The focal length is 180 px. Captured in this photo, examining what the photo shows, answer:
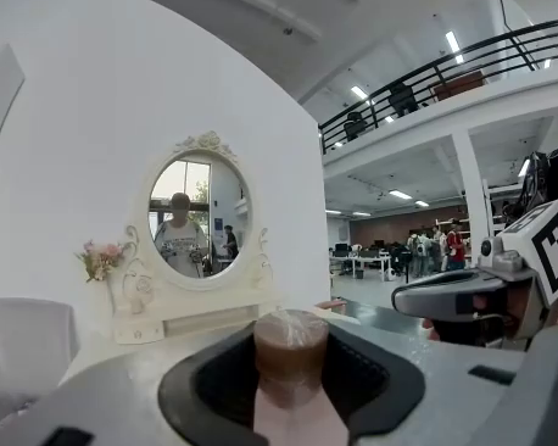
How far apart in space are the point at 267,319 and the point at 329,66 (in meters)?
5.616

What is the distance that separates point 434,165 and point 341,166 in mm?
2050

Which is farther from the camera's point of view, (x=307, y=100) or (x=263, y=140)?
(x=307, y=100)

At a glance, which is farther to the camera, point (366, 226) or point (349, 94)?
point (366, 226)

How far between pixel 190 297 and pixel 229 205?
1.531ft

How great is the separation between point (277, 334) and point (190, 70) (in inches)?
50.40

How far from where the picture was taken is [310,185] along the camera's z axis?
123.7cm

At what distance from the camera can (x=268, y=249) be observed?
953 millimetres

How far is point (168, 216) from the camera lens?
0.726 m

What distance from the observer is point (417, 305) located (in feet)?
0.460

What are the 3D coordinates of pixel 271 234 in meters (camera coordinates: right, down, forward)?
(-0.042, 0.062, 0.976)

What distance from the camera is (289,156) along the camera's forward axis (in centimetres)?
115.6

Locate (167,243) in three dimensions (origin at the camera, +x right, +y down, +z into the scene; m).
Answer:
(-0.468, 0.081, 0.706)

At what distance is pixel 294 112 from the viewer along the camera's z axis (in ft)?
4.183

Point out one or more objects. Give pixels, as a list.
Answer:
- small bottle [294, 414]

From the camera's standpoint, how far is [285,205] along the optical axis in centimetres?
107.2

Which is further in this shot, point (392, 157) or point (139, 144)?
point (392, 157)

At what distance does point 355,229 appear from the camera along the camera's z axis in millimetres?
6244
